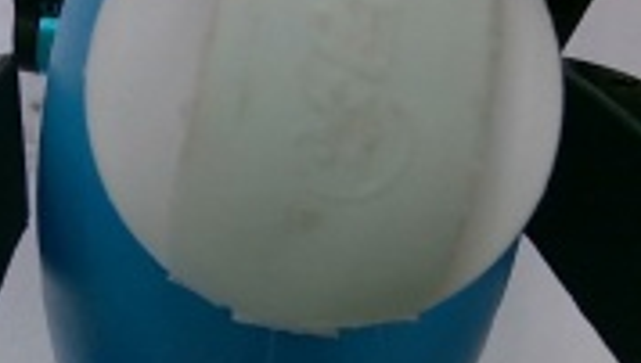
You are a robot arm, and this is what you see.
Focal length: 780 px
(1) Is it the case that the white cap located at (325, 131) is closer to the camera than the spot at (577, 321)? (Y/N)
Solution: Y.
(2) Compute the depth of the spot at (361, 253) in camera coordinates. Use cm. Just the number.
Solution: 7.6
(3) Say the depth of the spot at (415, 156). Use cm. Just the number.
Solution: 6.3
